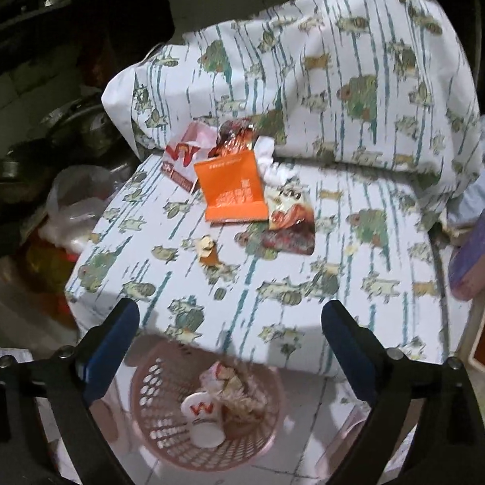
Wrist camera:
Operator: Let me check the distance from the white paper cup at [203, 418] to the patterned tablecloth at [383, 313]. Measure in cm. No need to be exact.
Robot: 35cm.
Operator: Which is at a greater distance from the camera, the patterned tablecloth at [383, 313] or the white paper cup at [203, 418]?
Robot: The white paper cup.
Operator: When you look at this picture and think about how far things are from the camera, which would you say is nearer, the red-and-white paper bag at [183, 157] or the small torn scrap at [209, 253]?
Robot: The small torn scrap.
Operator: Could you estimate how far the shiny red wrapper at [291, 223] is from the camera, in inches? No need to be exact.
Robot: 13in.
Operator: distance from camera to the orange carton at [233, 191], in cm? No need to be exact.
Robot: 37cm.
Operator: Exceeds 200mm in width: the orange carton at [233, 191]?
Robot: No.
